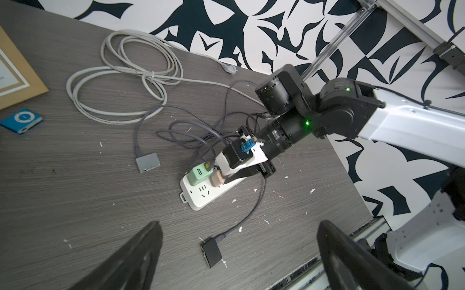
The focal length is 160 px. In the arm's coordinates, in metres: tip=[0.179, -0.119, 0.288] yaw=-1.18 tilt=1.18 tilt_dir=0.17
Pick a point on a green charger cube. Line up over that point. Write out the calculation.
Green charger cube: pixel (199, 173)
Spot straight below the gripper: (167, 259)
Gap right in the image ≈ 0.019 m
Gap up in the image ≈ 0.127 m
Image right, in the arm's axes = (cos(yaw), sin(yaw)) = (cos(-1.18), sin(-1.18)) = (0.381, -0.925)
Image up, in the arm's axes = (-sin(yaw), cos(yaw)) = (0.925, 0.381)
Move = gap right × image right + gap up × image up = 0.019 × (0.381, -0.925) + 0.127 × (0.925, 0.381) = (0.125, 0.031) m
Goal = tip + move = (0.179, -0.119) + (0.125, 0.031) = (0.304, -0.088) m
Distance to move = √(0.125² + 0.031²) = 0.129 m
Lined up before the move (within 0.02 m)? 0.129 ≥ 0.02, so no
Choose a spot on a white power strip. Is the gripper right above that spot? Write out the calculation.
White power strip: pixel (199, 194)
Spot straight below the gripper: (167, 259)
Gap right in the image ≈ 0.035 m
Gap up in the image ≈ 0.103 m
Image right, in the arm's axes = (cos(yaw), sin(yaw)) = (cos(-1.18), sin(-1.18)) = (0.381, -0.925)
Image up, in the arm's axes = (-sin(yaw), cos(yaw)) = (0.925, 0.381)
Move = gap right × image right + gap up × image up = 0.035 × (0.381, -0.925) + 0.103 × (0.925, 0.381) = (0.109, 0.007) m
Goal = tip + move = (0.179, -0.119) + (0.109, 0.007) = (0.288, -0.112) m
Distance to move = √(0.109² + 0.007²) = 0.109 m
Lined up (within 0.02 m)? 0.109 ≥ 0.02, so no
